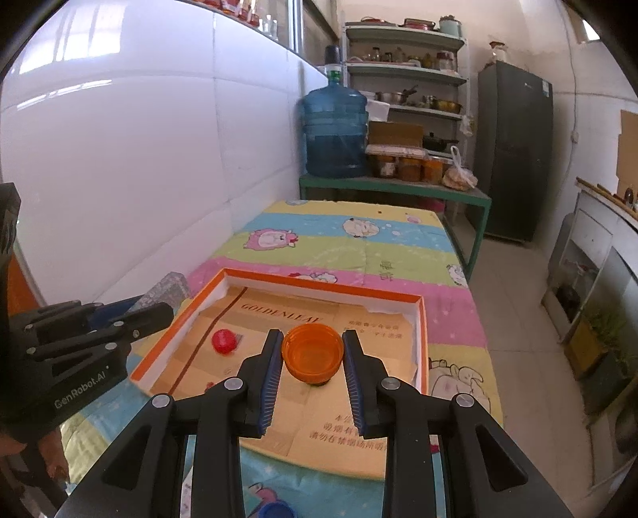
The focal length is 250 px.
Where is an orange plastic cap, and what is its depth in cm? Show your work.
Position in the image: (313, 353)
Endpoints: (299, 381), (324, 324)
Size in the image = √((324 − 299)² + (381 − 324)²) = 62 px
Physical size ≈ 3.1 cm
Depth = focal length × physical size / size in the image = 250 × 3.1 / 62 = 12.5 cm
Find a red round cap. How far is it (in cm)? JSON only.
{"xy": [223, 342], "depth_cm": 26.7}
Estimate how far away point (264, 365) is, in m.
0.092
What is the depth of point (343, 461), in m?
0.169
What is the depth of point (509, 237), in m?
1.579
